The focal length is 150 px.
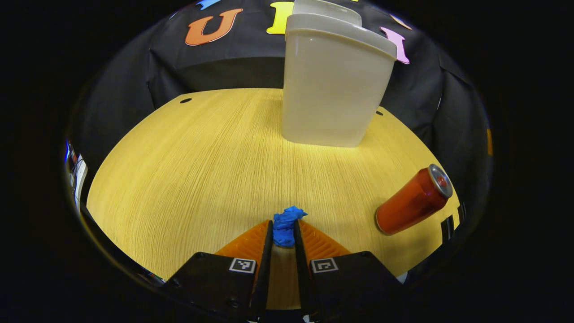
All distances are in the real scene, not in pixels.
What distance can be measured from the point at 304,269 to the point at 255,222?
3.98 inches

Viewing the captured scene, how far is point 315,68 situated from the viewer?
5.90 inches

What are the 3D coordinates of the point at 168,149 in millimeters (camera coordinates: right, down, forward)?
(-241, -35, 221)

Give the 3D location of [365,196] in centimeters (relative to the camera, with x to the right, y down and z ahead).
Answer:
(12.3, 5.7, 19.4)

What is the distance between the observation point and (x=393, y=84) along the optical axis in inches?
17.06

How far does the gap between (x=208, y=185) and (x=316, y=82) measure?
0.226m

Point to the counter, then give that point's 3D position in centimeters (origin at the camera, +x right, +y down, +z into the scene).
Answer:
[197, 166], at (-14.4, 0.4, 20.3)

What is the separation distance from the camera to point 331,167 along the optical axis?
232 millimetres

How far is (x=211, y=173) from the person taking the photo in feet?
0.649

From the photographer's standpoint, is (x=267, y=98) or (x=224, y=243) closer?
(x=224, y=243)

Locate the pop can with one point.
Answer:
(413,200)

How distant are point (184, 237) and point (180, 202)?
0.057 meters

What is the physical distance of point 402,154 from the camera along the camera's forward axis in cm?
28.1

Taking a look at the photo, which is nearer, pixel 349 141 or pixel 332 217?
pixel 332 217

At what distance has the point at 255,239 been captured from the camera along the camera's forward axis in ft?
0.341

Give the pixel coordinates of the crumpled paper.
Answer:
[287, 223]

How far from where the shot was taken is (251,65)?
44.4 cm

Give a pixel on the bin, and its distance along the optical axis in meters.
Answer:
(334,85), 0.168 meters

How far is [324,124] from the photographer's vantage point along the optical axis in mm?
227

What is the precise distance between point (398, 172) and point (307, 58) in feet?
0.955
